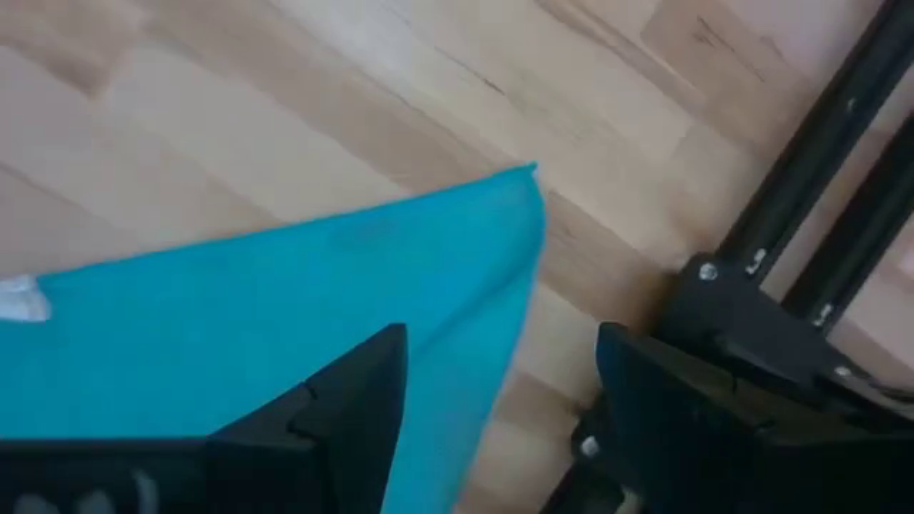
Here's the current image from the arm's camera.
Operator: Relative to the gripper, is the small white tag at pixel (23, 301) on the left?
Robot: Yes
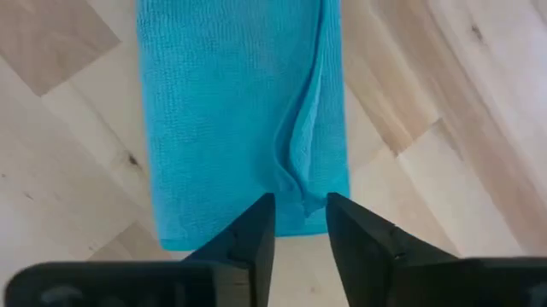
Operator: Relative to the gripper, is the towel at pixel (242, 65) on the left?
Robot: Yes
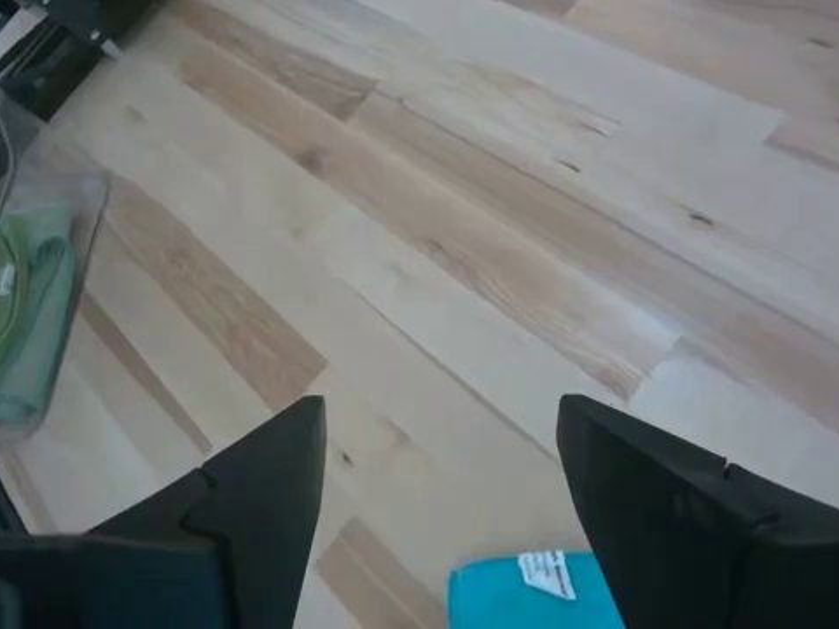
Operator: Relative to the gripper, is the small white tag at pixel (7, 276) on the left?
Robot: Yes
